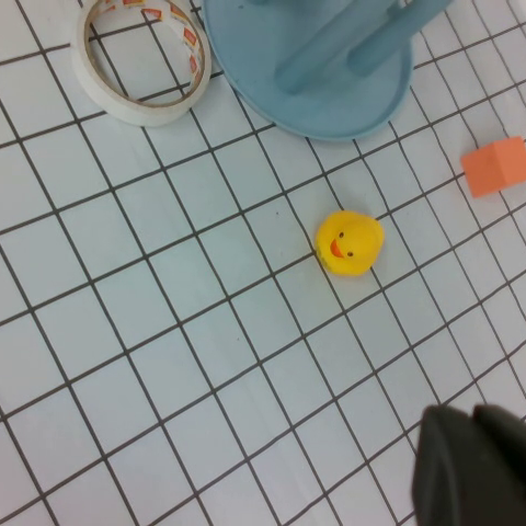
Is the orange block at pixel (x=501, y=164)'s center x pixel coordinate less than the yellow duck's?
No.
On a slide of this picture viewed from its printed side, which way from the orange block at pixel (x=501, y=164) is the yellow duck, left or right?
Left.
